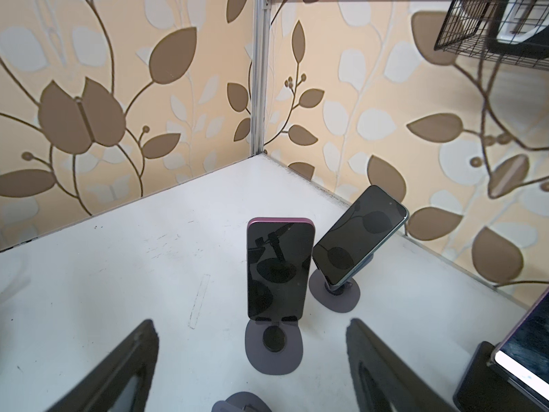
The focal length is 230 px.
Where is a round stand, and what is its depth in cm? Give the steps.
Location: (265, 336)
Edges: (245, 347), (302, 349)
Apparent size = √((302 - 245)² + (349 - 347)²) = 57 px
Physical size ≈ 8.2 cm
Depth = focal length · physical size / apparent size = 230 · 8.2 / 57 = 33.1 cm
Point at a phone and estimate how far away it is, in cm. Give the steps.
Location: (377, 215)
Edges: (321, 271), (392, 198)
Apparent size = √((392 - 321)² + (271 - 198)²) = 102 px
Physical size ≈ 14.4 cm
Depth = focal length · physical size / apparent size = 230 · 14.4 / 102 = 32.5 cm
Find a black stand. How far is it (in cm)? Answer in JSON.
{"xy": [341, 299], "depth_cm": 38.7}
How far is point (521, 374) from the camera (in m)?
0.24
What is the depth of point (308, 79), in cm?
59.6
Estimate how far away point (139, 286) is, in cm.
39.8
